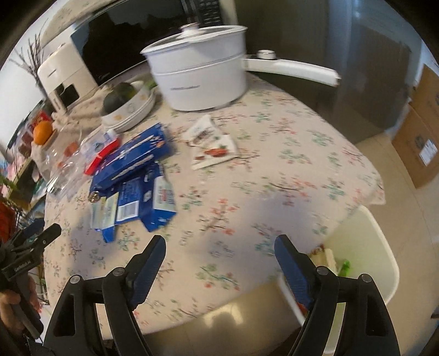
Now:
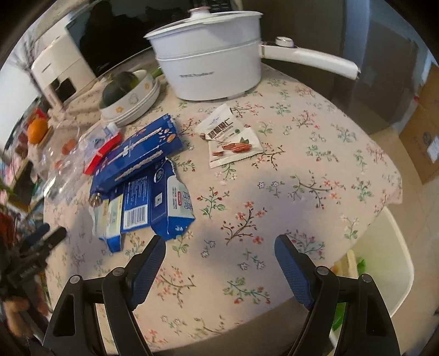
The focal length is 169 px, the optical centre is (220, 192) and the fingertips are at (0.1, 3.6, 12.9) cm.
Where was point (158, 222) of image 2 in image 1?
[146, 215]
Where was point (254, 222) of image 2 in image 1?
[227, 216]
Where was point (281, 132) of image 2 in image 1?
[258, 138]
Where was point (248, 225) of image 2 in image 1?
[221, 218]
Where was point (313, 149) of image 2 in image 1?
[287, 153]
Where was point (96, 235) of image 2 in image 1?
[93, 227]
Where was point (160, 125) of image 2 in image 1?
[152, 132]
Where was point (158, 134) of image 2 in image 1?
[150, 141]
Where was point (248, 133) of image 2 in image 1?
[226, 139]
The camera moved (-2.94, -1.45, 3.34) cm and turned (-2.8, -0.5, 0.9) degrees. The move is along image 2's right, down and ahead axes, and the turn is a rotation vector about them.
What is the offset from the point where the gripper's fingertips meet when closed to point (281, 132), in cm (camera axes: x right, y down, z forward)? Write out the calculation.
Same point in image 1: (258, 138)
Lens distortion: too large to triangulate
Estimated depth: about 25.0 cm
Right of the camera: about 9.9 cm
Down from the camera: about -9.7 cm
Offset = (right, down, depth) - fingertips = (9.9, -9.7, 25.0) - (0.1, 3.6, 12.9) = (9.8, -13.3, 12.1) cm
Between the fingers? no
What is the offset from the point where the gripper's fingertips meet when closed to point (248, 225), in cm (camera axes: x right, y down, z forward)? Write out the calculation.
Same point in image 1: (221, 218)
Lens distortion: small
With the camera's turn undone = (221, 218) rotated by (2.8, 0.5, -0.9) degrees = (223, 210)
Disparity in x = 223 - 248 = -25 px
Pixels from centre = 223 - 220 = 3 px
Depth = (focal length * move right - pixels from centre * move ahead) / disparity = (169 * (-2.94) - 3 * 3.34) / (-25) = (-496.86 - 10.02) / (-25) = -506.88 / (-25) = 20.3 cm
Right of the camera = (x - centre x) * depth / focal length = (248 - 220) * 20.3 / 169 = 3.4 cm
Down from the camera = (y - centre y) * depth / focal length = (225 - 192) * 20.3 / 169 = 4.0 cm
Offset = (right, down, depth) - fingertips = (3.4, 4.0, 20.3) - (0.1, 3.6, 12.9) = (3.3, 0.4, 7.4) cm
Between the fingers? no
